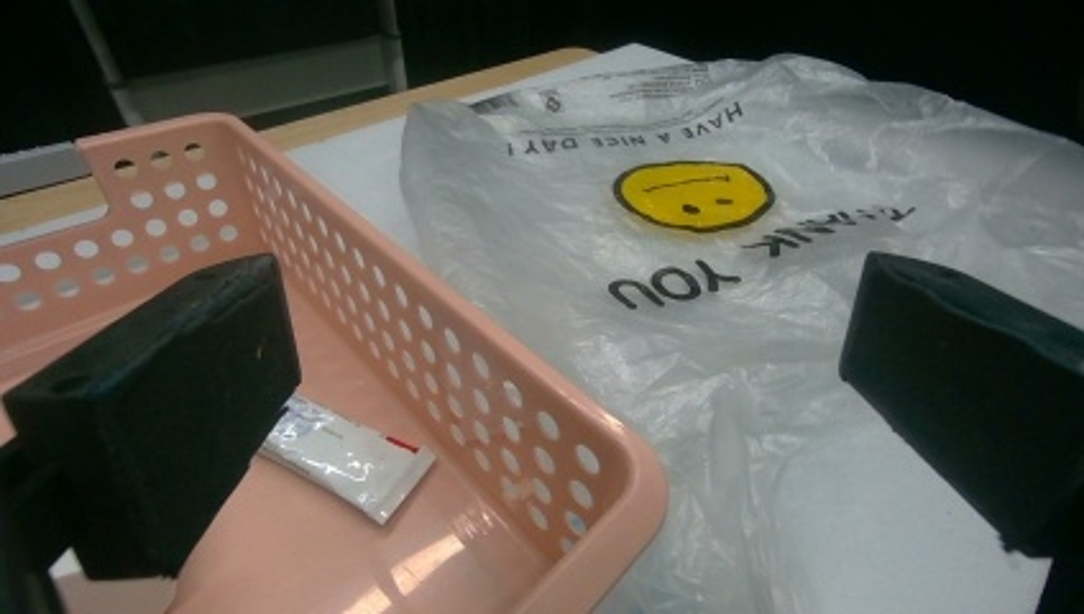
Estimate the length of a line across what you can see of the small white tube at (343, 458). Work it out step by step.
True span ≈ 2.7 cm
Edges: (325, 489), (363, 426)
Apparent span = √((363 - 325)² + (489 - 426)²) = 74 px
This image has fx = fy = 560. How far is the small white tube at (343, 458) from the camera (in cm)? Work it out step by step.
Depth = focal length · true span / apparent span = 560 · 2.7 / 74 = 20.4 cm
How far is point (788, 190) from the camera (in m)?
0.40
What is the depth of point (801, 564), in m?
0.19
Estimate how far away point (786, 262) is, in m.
0.33
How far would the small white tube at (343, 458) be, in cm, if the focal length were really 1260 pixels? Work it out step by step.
Depth = focal length · true span / apparent span = 1260 · 2.7 / 74 = 46.0 cm
